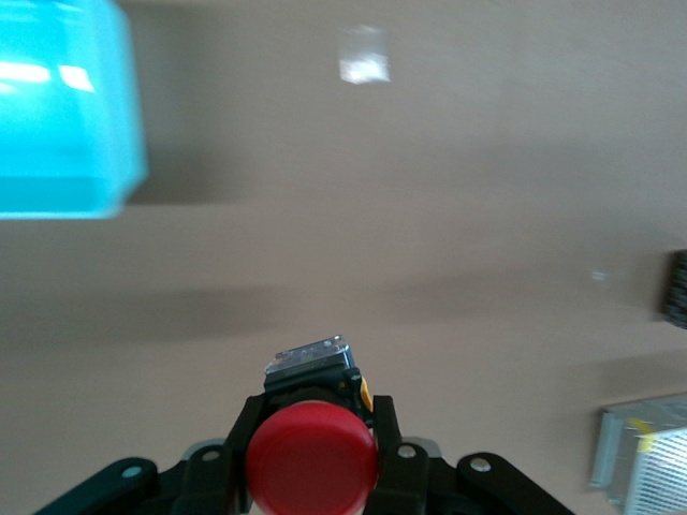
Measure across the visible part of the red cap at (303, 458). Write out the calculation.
Physical size ≈ 3.7 cm
Opposite edges: (247, 458), (376, 458)
Apparent size = 376 − 247 = 129 px
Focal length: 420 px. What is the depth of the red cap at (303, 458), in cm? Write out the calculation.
Distance from the camera = focal length × physical size ÷ apparent size = 420 × 3.7 ÷ 129 = 12.0 cm
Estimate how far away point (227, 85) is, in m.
0.24
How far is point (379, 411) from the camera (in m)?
0.14
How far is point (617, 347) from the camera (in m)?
0.36
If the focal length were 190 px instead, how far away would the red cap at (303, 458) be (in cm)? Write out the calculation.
Distance from the camera = focal length × physical size ÷ apparent size = 190 × 3.7 ÷ 129 = 5.4 cm
